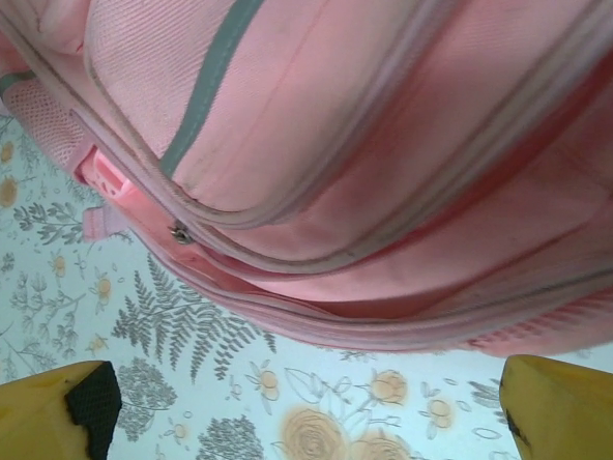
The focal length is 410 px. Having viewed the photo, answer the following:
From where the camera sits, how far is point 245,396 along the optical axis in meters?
0.249

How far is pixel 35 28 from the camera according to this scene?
22.1 cm

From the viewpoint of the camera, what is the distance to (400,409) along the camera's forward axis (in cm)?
20.9

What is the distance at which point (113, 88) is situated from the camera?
0.599ft

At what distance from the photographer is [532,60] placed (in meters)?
0.098

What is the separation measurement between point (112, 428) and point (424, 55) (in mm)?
121

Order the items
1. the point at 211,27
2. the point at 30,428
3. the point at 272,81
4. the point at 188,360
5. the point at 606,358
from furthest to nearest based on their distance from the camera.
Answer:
the point at 188,360 > the point at 606,358 > the point at 211,27 > the point at 272,81 > the point at 30,428

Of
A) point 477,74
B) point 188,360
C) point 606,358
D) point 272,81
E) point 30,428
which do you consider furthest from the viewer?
point 188,360

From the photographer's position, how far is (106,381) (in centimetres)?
9.0

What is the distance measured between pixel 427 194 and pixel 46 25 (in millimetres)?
227

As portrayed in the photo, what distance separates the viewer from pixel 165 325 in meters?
0.280

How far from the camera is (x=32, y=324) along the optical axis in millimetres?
345

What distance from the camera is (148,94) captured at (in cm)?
17.0

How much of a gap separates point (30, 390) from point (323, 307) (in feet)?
0.376

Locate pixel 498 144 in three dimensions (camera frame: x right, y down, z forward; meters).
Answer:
(0.051, -0.023, 0.107)

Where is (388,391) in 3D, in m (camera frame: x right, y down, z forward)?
(0.043, 0.084, 0.212)

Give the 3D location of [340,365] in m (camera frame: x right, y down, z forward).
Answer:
(0.019, 0.075, 0.224)

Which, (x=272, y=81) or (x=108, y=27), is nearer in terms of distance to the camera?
(x=272, y=81)

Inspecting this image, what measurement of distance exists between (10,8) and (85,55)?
0.091 metres

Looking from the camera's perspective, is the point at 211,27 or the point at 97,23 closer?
the point at 211,27

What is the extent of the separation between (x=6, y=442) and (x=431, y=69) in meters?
0.119

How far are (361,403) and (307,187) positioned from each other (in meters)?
0.140

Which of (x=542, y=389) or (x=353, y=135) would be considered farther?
(x=353, y=135)
